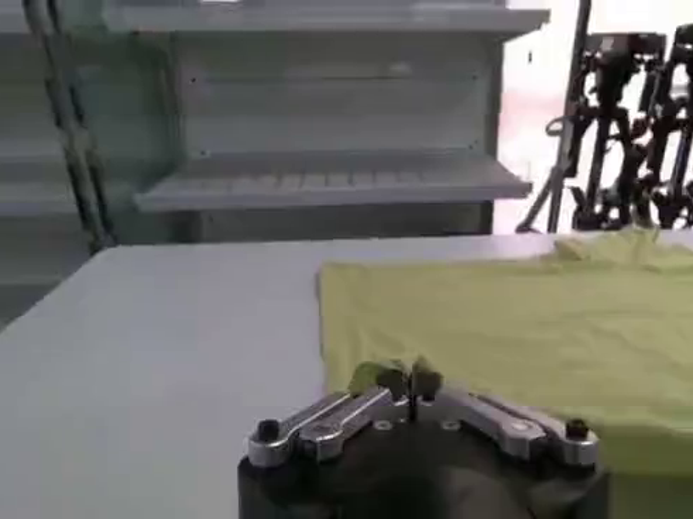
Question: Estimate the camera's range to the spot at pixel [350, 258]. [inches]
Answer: Seen from the camera, the spot at pixel [350, 258] lies at a depth of 21.8 in.

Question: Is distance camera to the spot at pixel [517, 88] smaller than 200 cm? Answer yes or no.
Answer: yes

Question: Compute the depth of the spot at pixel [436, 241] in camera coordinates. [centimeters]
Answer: Measured from the camera, the spot at pixel [436, 241] is 59.1 cm away.

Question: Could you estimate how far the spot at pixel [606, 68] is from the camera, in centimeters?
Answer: The range from the camera to the spot at pixel [606, 68] is 110.1 cm.

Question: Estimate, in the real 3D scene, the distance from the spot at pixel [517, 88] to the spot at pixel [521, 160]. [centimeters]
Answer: The spot at pixel [517, 88] and the spot at pixel [521, 160] sit about 21.9 cm from each other.

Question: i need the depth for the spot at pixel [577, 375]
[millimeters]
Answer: The spot at pixel [577, 375] sits 339 mm from the camera.

